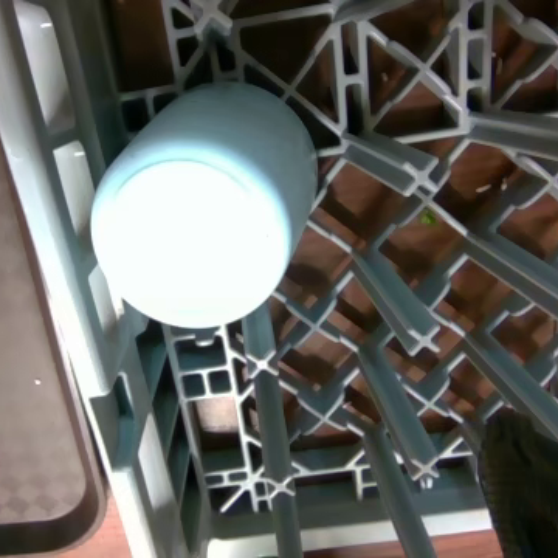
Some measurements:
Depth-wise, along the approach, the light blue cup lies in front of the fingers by 5.7 cm.
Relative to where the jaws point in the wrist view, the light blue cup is 3.4 cm up.
